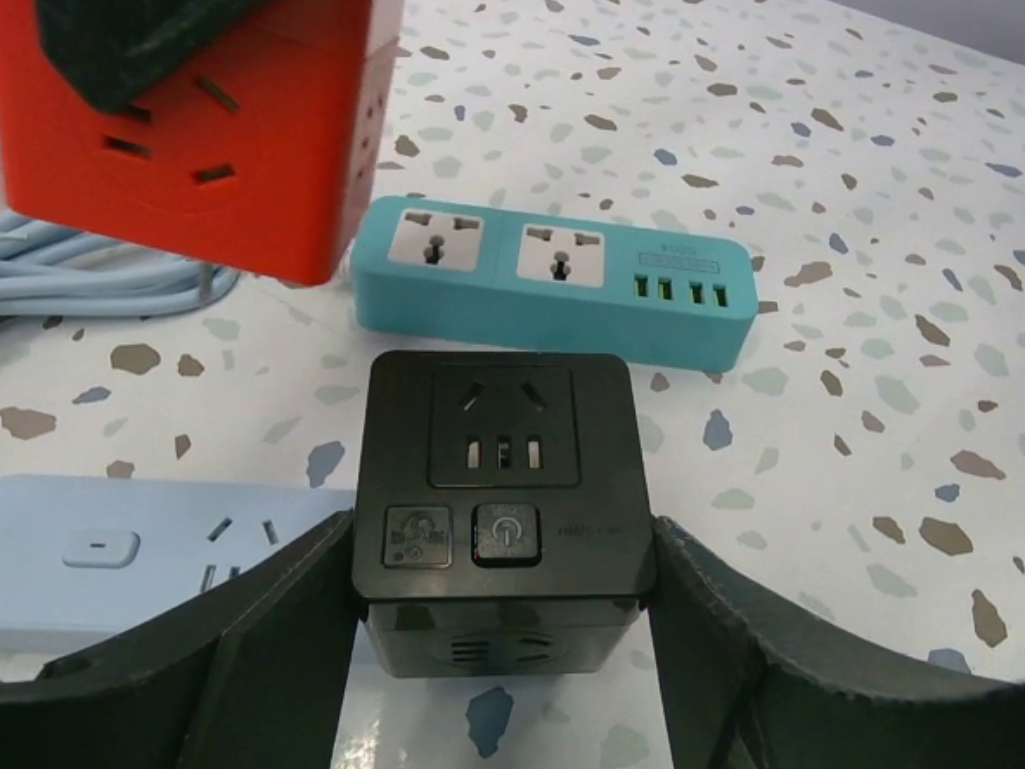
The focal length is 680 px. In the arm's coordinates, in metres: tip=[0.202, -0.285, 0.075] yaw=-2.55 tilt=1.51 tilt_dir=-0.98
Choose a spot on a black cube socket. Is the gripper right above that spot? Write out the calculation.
Black cube socket: pixel (502, 501)
Going straight down, the gripper lands at: (505, 530)
Gap right in the picture ≈ -0.002 m
Gap up in the picture ≈ -0.002 m
Picture right, in the arm's axes = (cos(yaw), sin(yaw)) = (cos(-2.55), sin(-2.55)) = (-0.830, -0.558)
Picture up, in the arm's axes = (-sin(yaw), cos(yaw)) = (0.558, -0.830)
Move = gap right × picture right + gap up × picture up = -0.002 × (-0.830, -0.558) + (-0.002) × (0.558, -0.830) = (0.001, 0.003) m
Goal = tip + move = (0.202, -0.285) + (0.001, 0.003) = (0.203, -0.282) m
Distance to move = √(0.001² + 0.003²) = 0.003 m
Lined up (within 0.02 m)? 0.003 < 0.02, so yes
